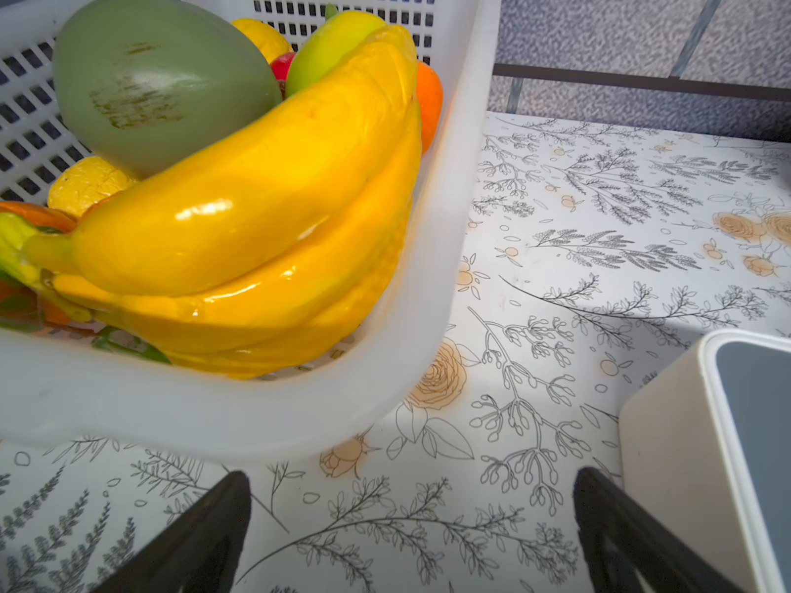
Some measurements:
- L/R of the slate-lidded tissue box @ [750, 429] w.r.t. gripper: Right
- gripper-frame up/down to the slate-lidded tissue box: Up 0.3 cm
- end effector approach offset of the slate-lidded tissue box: 1.5 cm
